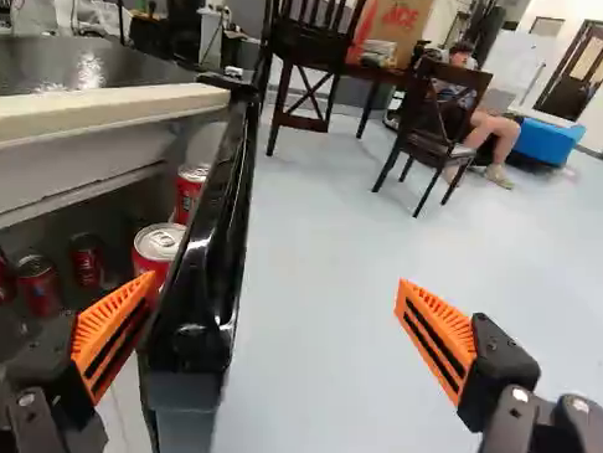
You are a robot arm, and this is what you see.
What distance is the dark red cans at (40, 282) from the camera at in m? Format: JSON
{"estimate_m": 0.449}
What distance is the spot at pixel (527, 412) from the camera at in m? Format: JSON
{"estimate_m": 0.103}
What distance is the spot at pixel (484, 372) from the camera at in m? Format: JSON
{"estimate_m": 0.114}
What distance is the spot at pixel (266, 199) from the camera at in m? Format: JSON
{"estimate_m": 1.755}
